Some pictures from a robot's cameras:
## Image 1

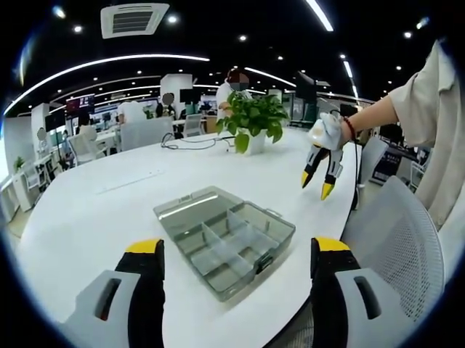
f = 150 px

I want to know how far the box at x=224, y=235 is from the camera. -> 26.5 cm
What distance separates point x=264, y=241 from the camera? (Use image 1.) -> 20.5 cm
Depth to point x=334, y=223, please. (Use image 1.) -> 27.9 cm
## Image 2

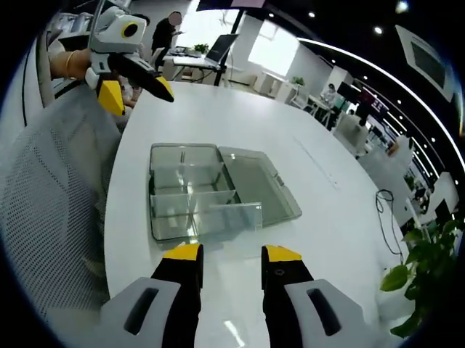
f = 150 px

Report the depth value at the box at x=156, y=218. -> 19.0 cm
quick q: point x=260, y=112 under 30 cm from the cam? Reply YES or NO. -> NO
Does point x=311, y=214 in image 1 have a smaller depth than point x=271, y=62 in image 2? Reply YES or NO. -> YES
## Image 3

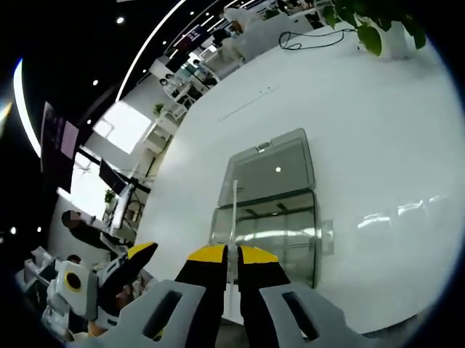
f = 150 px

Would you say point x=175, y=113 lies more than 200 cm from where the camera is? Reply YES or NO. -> YES
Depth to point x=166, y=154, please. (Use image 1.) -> 73.8 cm
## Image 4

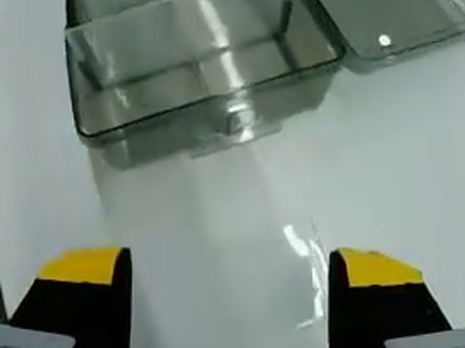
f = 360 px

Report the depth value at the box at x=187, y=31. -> 16.4 cm
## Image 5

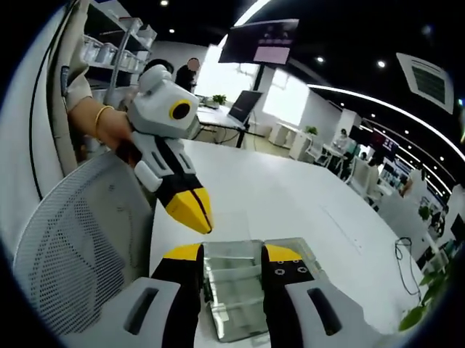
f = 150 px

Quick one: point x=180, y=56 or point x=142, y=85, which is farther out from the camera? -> point x=180, y=56
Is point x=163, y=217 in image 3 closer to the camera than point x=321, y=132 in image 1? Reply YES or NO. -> NO
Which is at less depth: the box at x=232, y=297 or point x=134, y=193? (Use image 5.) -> the box at x=232, y=297
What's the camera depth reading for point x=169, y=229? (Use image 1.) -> 23.4 cm
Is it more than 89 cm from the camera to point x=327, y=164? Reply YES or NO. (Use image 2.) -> NO
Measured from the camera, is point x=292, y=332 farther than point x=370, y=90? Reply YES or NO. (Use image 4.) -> NO
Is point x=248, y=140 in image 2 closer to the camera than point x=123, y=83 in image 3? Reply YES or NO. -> YES
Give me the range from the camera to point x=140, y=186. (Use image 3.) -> 89.2 cm
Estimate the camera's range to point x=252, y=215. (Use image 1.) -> 28.2 cm
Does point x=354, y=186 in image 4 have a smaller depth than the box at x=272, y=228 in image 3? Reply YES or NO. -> YES
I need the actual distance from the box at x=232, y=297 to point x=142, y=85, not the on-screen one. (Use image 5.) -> 30.9 cm
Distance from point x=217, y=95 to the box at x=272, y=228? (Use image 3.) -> 78.8 cm
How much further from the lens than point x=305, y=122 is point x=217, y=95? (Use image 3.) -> 50.7 cm
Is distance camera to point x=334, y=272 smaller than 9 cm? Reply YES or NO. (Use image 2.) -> NO
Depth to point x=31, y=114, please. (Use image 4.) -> 18.2 cm
